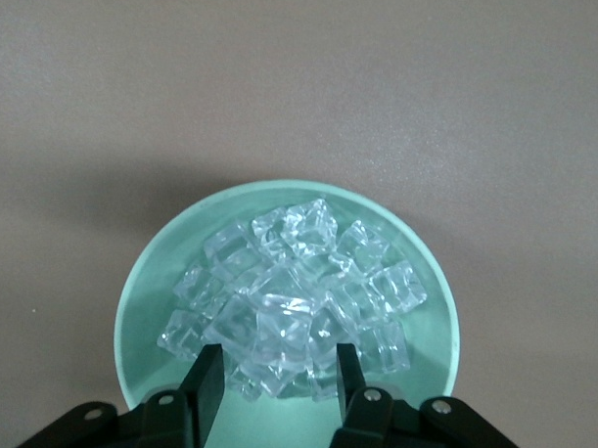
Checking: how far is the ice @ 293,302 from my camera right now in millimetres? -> 172
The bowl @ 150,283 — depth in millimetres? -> 156
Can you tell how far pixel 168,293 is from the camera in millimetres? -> 169
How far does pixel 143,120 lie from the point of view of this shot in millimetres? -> 186
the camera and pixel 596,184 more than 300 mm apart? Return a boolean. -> false
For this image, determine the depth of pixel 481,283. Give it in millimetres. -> 194
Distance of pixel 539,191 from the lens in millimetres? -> 188
